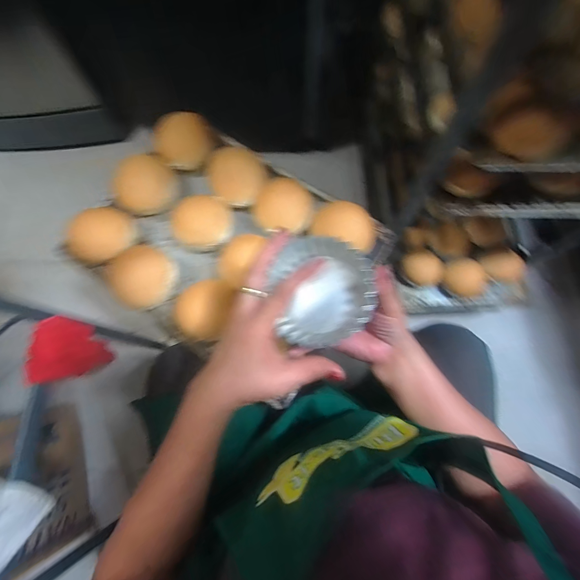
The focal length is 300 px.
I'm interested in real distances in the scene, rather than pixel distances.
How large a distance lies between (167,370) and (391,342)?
0.319m

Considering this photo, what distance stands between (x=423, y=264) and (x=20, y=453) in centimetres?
81.2

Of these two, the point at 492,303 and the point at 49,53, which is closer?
the point at 492,303

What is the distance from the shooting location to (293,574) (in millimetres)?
203

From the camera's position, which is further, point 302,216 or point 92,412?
point 92,412

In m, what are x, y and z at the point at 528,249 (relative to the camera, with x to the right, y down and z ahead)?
(0.610, -0.104, 0.764)

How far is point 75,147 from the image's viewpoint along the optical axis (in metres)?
1.146

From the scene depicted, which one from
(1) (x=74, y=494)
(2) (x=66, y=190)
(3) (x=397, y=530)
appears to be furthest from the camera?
(2) (x=66, y=190)

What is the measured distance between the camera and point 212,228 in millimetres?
464

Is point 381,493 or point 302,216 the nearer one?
point 381,493

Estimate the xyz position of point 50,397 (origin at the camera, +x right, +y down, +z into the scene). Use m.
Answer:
(-0.630, 0.281, 0.791)

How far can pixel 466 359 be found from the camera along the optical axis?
48.0cm

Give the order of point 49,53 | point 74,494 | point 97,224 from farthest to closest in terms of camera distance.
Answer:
point 49,53, point 74,494, point 97,224

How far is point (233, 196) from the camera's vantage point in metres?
0.484

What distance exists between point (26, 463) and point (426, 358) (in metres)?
0.575

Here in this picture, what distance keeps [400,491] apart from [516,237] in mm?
767

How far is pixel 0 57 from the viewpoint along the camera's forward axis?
950 mm

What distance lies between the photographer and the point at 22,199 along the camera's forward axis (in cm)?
106.8

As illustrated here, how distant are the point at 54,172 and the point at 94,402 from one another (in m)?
0.873

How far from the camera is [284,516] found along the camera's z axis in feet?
0.837

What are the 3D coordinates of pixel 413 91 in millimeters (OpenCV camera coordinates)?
(247, -395, 597)

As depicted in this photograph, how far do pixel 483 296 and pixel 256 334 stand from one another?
0.665 meters

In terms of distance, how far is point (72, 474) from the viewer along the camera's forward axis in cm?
71.3
